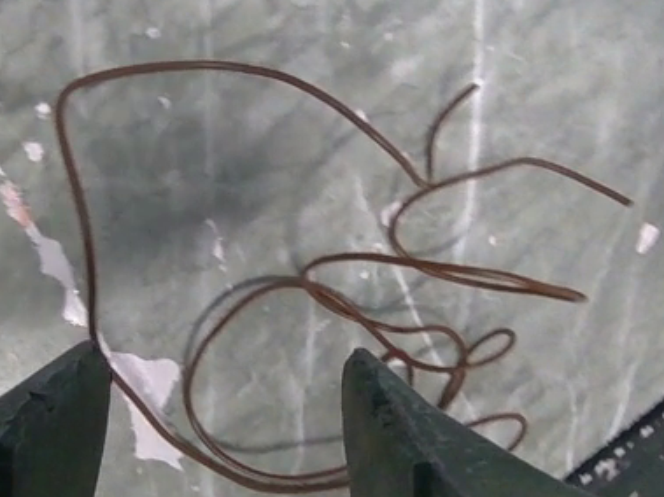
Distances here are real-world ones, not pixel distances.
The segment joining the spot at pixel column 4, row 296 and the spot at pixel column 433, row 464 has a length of 0.111 m.
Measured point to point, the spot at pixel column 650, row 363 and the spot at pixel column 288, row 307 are 0.160 m apart.
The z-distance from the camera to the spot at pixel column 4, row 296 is 0.160 m.
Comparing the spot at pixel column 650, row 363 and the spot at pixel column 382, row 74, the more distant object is the spot at pixel column 650, row 363.
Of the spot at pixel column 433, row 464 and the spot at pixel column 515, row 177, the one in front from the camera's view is the spot at pixel column 433, row 464.
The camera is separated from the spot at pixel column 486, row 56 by 0.209 m.
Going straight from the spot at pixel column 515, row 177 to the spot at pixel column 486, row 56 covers 0.038 m.
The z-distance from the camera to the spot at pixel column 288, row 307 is 0.200 m.
